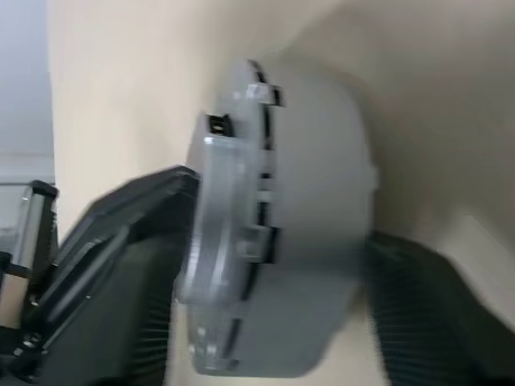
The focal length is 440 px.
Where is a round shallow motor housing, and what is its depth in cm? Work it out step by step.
Pixel: (269, 281)
Endpoints: (195, 212), (370, 227)
Size in the image = sqrt((370 - 195)^2 + (227 - 212)^2) = 176 px
True size: about 3.7 cm
Distance = focal length * true size / size in the image = 440 * 3.7 / 176 = 9.2 cm
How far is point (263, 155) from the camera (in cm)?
9.1
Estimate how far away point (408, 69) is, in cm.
11.0
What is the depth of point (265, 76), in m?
0.11
